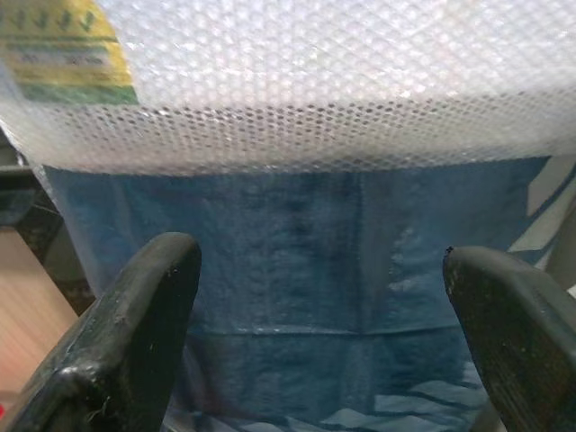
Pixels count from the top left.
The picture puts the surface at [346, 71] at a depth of 26 cm.
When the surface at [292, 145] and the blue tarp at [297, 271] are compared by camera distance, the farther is the blue tarp at [297, 271].
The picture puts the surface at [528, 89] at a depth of 29 cm.
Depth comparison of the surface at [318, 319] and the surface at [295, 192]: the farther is the surface at [318, 319].
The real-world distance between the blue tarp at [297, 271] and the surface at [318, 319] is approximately 7 cm.
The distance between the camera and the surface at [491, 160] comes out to 34 cm.
